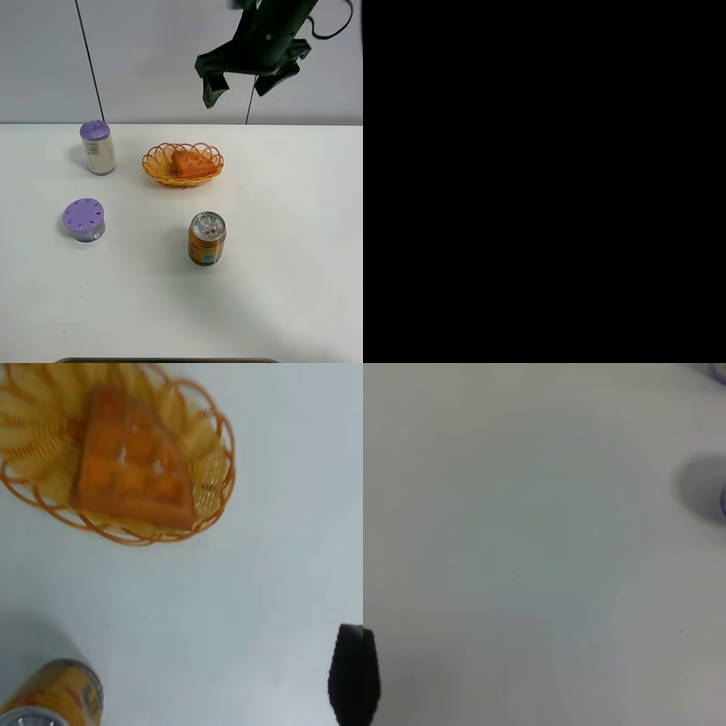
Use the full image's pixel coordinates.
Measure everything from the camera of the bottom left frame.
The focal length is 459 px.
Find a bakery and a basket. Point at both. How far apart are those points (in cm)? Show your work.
Bakery: pixel (130, 461), depth ≈ 32.0 cm
Basket: pixel (9, 435), depth ≈ 34.3 cm
Difference across the image ≈ 9.4 cm
Depth difference = 34.3 - 32.0 = 2.3 cm
Total distance = √(difference across the image² + depth difference²) = √(9.4² + 2.3²) = 9.7 cm
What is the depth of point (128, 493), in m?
0.321
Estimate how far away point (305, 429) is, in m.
0.341
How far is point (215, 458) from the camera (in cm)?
34.4
